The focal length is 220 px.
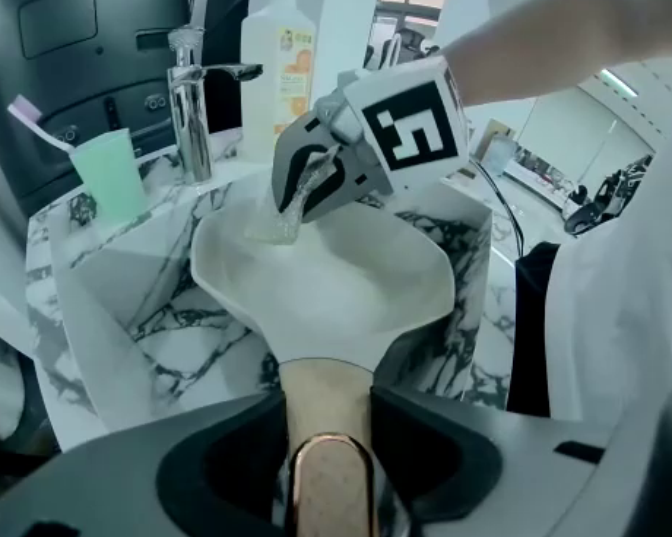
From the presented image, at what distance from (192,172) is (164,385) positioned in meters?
0.277

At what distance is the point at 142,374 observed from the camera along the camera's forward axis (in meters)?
0.200

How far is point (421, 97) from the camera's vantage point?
0.109 metres

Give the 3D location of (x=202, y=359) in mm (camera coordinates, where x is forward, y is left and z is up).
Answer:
(233, 166, -112)

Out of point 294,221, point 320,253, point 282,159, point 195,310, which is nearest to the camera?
point 282,159

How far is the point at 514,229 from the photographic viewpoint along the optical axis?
247 millimetres

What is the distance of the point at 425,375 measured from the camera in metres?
0.165

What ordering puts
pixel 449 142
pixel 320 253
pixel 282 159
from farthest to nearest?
pixel 320 253 > pixel 282 159 > pixel 449 142

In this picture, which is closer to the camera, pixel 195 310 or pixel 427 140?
pixel 427 140

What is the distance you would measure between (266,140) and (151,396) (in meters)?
0.389

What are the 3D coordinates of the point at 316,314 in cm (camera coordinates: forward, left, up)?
(29.2, 2.6, -6.2)

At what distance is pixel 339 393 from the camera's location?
0.108 m

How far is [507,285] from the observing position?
0.542 ft

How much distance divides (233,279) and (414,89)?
267 mm

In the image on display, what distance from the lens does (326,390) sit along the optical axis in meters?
0.101

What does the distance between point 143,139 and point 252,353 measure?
60.4cm

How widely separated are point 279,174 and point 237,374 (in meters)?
0.230

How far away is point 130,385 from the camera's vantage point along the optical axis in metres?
0.185

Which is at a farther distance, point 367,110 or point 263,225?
point 263,225

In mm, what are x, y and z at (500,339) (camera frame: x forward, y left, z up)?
(125, -110, -45)

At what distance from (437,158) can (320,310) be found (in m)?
0.228

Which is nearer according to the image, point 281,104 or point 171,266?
point 171,266

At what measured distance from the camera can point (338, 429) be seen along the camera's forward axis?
95mm
